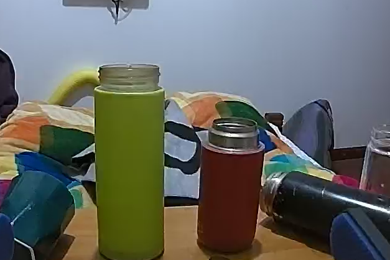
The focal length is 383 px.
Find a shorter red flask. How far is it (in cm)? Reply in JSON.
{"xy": [230, 187], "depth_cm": 34.2}
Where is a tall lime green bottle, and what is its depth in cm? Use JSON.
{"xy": [129, 161], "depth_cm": 31.7}
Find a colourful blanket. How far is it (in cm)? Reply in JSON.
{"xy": [48, 137], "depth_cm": 89.2}
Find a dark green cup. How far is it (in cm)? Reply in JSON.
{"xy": [36, 217], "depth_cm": 30.7}
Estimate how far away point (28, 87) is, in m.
1.83
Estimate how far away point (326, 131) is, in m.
1.90
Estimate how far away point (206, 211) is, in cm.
35.9
